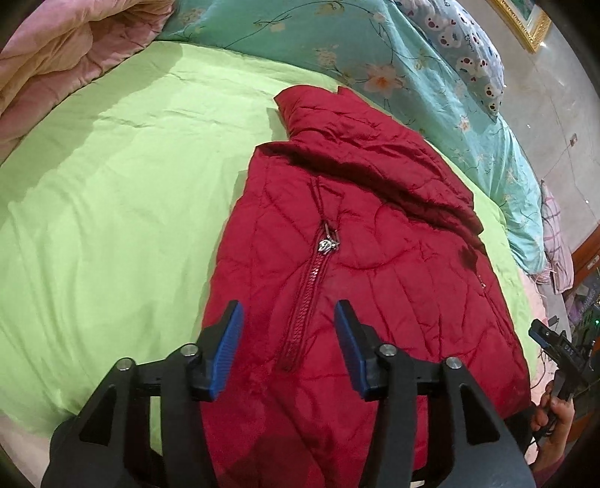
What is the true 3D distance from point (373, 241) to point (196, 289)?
17.5cm.
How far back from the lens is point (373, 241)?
23.0cm.
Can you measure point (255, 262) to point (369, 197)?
17.5cm.
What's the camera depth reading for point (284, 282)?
16.9cm.
